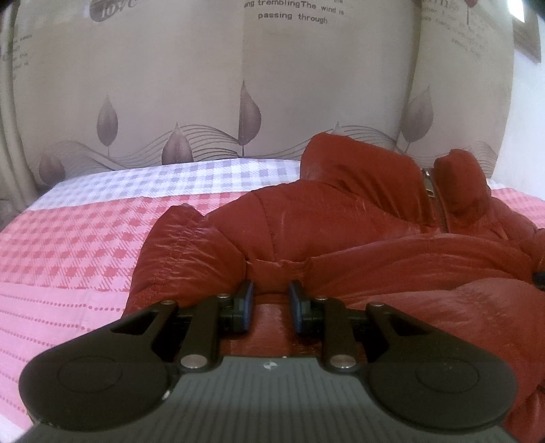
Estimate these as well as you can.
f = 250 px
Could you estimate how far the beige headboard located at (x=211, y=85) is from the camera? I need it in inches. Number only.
12.2
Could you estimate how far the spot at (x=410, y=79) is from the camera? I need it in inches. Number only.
10.7
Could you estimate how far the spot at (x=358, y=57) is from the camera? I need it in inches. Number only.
10.2
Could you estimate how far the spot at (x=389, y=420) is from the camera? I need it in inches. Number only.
1.5
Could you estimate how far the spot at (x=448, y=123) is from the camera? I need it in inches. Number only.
11.7
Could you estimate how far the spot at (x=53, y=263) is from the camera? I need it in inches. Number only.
7.6
